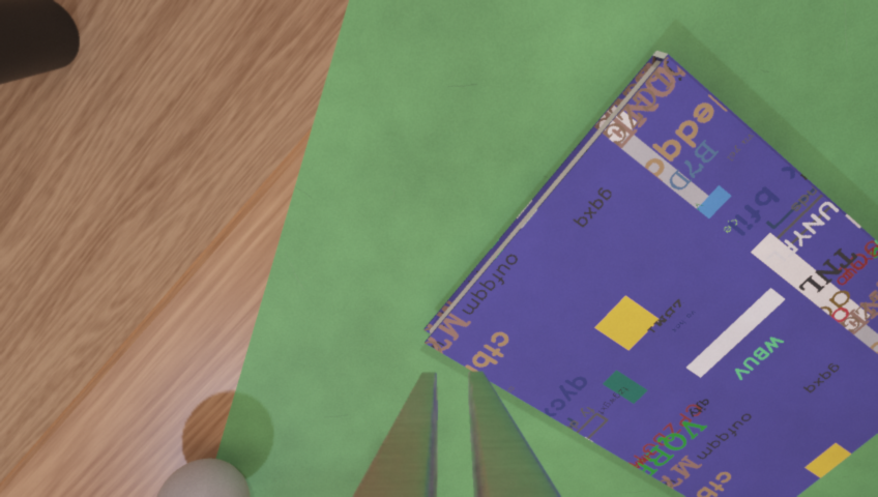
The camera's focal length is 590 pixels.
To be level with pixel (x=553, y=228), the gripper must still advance 9.7cm.
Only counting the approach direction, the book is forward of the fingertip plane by 10.1cm.
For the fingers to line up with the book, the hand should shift 9.5cm right.
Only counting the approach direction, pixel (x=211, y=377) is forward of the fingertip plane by 10.1cm.
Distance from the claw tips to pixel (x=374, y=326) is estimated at 12.0cm.
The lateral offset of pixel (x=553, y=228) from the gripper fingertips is 4.0cm right.
